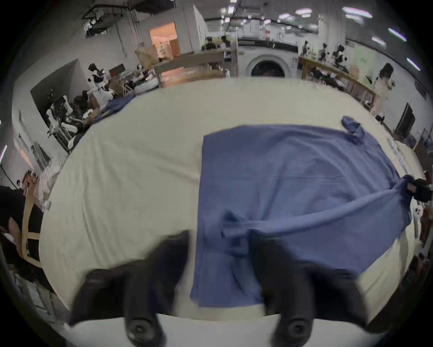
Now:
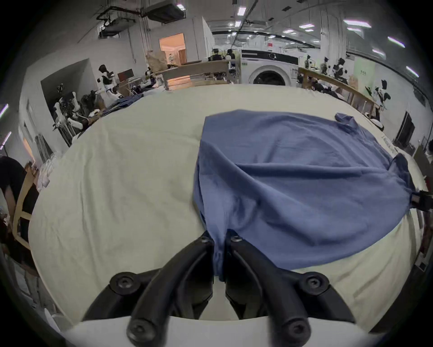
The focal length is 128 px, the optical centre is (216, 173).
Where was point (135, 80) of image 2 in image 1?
[127, 75]
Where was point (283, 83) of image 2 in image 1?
[282, 73]
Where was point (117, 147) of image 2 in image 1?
[112, 172]
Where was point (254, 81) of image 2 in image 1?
[252, 72]
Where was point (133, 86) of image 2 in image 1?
[126, 81]
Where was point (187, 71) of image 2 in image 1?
[180, 64]
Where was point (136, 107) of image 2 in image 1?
[128, 113]
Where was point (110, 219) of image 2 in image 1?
[124, 260]
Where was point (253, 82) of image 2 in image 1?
[250, 73]
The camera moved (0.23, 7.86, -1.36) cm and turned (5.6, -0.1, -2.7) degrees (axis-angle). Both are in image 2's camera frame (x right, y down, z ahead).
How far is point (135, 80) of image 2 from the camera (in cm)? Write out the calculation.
In image 1: (127, 75)
Lens distortion: too large to triangulate
Depth by eye: about 277.6 cm
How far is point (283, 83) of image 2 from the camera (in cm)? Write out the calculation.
In image 1: (282, 73)
Lens distortion: too large to triangulate
Depth by eye: about 97.6 cm
